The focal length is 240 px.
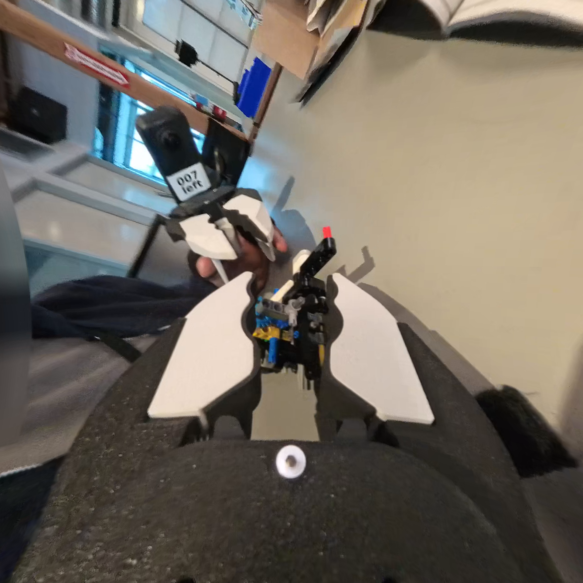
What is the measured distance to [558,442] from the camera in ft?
0.230

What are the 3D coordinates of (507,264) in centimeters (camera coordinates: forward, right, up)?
(9.2, 8.1, 1.0)

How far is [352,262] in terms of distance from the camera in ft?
0.567

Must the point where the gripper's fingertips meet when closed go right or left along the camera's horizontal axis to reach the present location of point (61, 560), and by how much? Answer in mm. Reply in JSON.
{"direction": "left", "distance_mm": 36}

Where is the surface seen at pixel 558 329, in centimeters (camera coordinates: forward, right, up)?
(7.6, 8.3, -1.2)

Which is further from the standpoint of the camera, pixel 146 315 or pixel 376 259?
pixel 146 315

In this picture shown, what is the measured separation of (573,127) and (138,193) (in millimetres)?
4313

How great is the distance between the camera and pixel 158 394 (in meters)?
0.066

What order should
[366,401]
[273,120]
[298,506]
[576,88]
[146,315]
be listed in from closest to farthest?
[298,506] → [366,401] → [576,88] → [146,315] → [273,120]

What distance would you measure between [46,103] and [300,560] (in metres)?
5.018

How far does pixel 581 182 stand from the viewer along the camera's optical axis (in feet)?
0.262

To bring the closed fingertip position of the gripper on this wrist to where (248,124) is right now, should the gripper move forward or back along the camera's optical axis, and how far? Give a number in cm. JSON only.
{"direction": "forward", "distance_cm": 163.8}

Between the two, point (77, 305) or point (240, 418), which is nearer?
point (240, 418)

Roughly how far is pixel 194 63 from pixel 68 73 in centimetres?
206.2

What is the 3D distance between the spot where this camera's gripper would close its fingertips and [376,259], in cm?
5.5

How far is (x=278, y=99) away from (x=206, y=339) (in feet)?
2.132

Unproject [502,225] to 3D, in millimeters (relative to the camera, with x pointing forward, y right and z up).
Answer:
(96, 83, 26)

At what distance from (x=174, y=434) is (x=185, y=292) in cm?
36.0

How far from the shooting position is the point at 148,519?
0.042m

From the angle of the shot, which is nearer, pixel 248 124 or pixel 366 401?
pixel 366 401

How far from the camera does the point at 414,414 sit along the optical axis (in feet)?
0.207

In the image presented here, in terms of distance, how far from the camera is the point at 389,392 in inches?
2.68

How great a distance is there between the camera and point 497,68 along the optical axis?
0.378ft

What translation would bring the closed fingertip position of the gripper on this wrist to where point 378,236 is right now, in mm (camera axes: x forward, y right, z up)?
(12, 56, 26)

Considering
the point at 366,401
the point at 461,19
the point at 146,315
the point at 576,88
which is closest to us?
the point at 366,401

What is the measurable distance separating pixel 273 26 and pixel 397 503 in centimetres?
52.0

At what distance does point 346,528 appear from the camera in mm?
42
